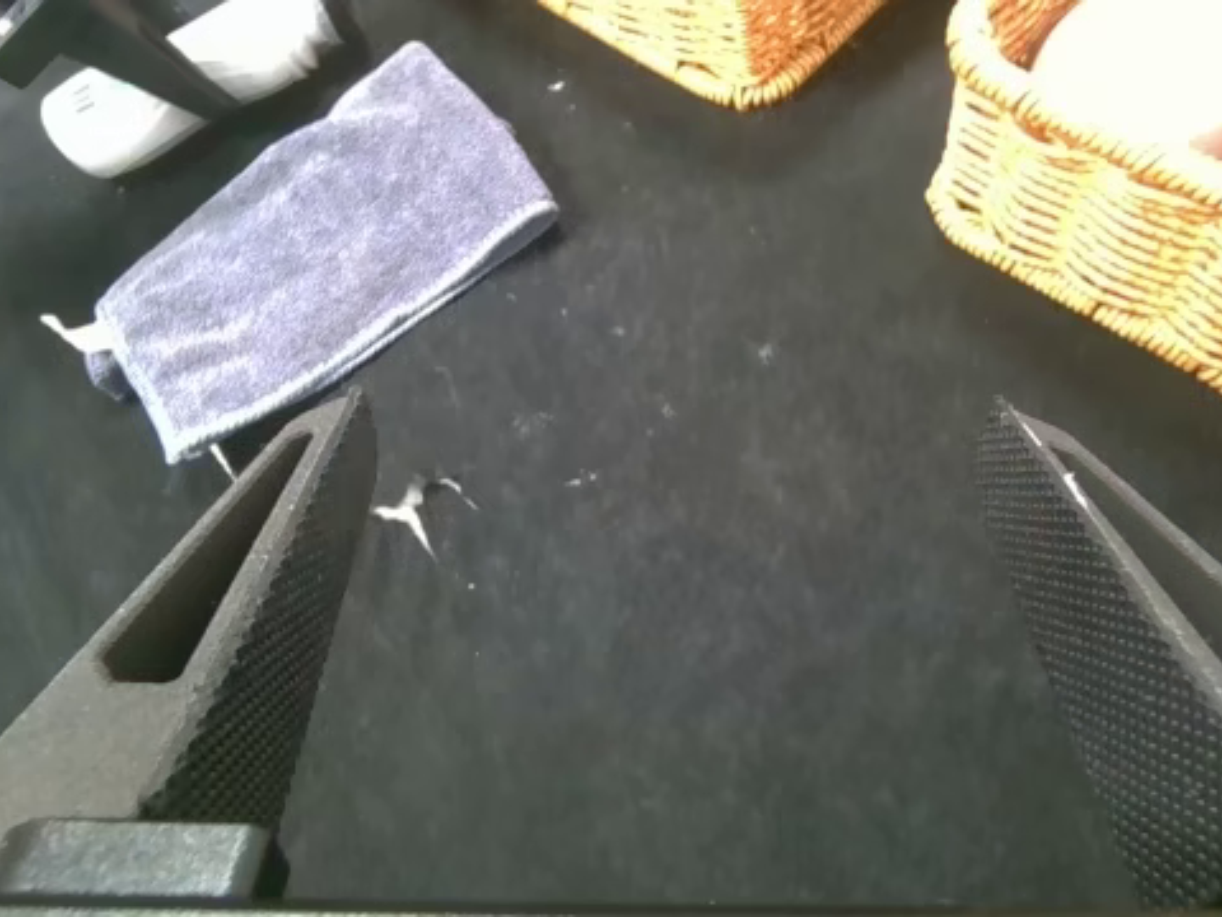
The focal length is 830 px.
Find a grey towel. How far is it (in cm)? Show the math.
Location: (390, 202)
Opposite edges: (136, 392), (499, 119)
Span in pixels = √((499 - 136)² + (392 - 119)²) = 454 px
Real span ≈ 17.0 cm
Depth = focal length · real span / span in pixels = 830 · 17.0 / 454 = 31.1 cm
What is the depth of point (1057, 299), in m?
0.25
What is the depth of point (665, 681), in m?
0.24
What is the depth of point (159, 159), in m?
0.39
